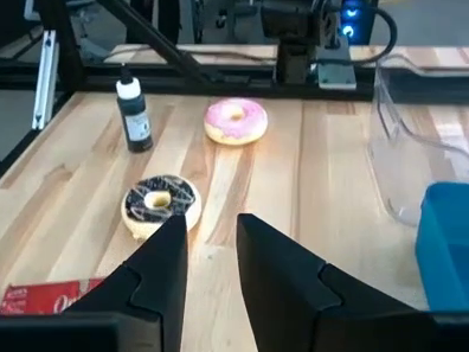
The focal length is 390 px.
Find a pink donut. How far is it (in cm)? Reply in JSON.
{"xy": [236, 120], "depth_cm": 50.2}
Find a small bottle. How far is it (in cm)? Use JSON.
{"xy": [130, 100], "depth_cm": 45.9}
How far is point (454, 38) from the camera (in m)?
2.434
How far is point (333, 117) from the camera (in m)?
0.523
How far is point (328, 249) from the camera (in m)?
0.364
